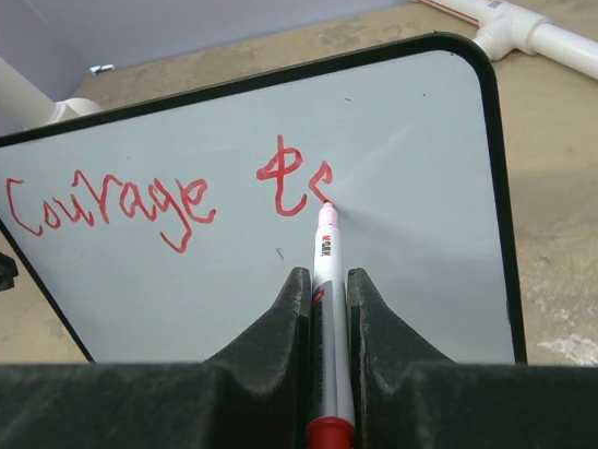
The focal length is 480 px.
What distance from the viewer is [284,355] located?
0.269 ft

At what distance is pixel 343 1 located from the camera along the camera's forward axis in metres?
0.626

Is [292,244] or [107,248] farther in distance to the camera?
[107,248]

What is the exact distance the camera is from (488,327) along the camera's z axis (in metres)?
0.212

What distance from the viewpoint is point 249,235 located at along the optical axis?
23.7 centimetres

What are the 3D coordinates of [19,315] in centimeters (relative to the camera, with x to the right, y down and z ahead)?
(-30.4, 9.9, 53.6)

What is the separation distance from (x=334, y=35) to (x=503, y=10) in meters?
0.223

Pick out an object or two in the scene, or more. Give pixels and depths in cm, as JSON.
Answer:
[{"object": "marker", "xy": [326, 249], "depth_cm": 16.3}]

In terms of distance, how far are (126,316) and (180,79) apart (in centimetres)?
47.7

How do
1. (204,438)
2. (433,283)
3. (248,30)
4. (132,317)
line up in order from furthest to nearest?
(248,30), (132,317), (433,283), (204,438)

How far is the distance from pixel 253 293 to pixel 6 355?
0.384m

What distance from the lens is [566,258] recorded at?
11.98 inches

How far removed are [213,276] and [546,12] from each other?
0.422m

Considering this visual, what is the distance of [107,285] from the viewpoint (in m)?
0.299

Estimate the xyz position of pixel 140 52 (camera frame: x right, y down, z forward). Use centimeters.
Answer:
(-26.8, -29.1, 82.7)

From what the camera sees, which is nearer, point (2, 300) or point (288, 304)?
point (288, 304)

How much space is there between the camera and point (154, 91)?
713mm

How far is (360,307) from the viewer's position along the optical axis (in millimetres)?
111
